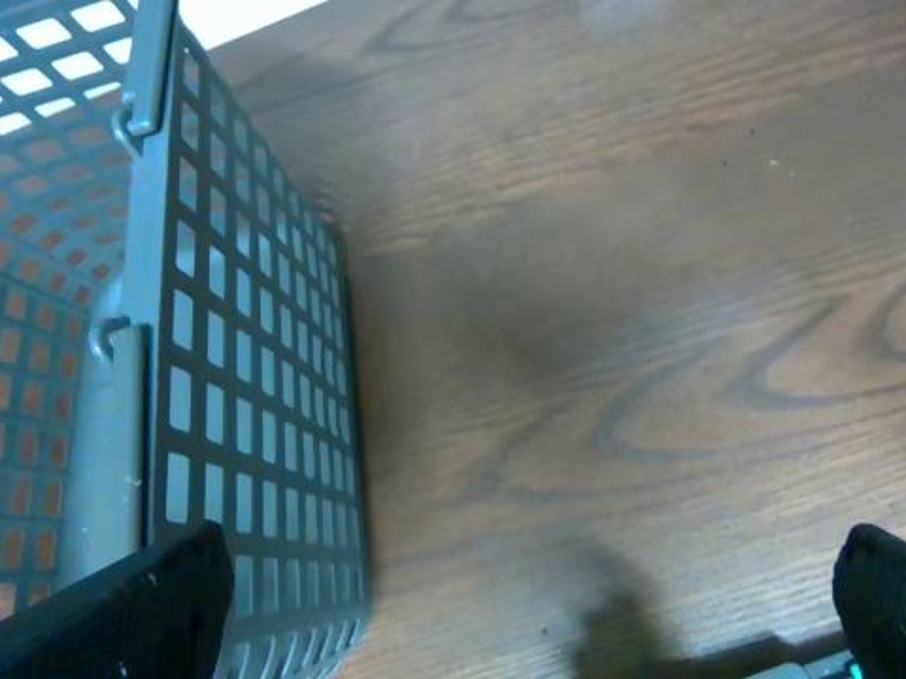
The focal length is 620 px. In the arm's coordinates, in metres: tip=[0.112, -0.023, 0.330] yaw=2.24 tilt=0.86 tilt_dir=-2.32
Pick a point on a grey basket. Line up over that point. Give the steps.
Grey basket: at (142, 408)
Spot straight below the gripper: (621, 583)
Gap right in the image ≈ -0.142 m
Gap up in the image ≈ 0.048 m
Image right, in the arm's axes = (cos(yaw), sin(yaw)) = (cos(2.24), sin(2.24)) = (-0.620, 0.784)
Image up, in the arm's axes = (-sin(yaw), cos(yaw)) = (-0.784, -0.620)
Move = gap right * image right + gap up * image up = -0.142 * (-0.620, 0.784) + 0.048 * (-0.784, -0.620) = (0.050, -0.141) m
Goal = tip + move = (0.112, -0.023) + (0.050, -0.141) = (0.162, -0.164) m
Distance to move = sqrt(0.050^2 + (-0.141)^2) = 0.150 m
Already lined up (within 0.02 m)? 0.150 >= 0.02, so no
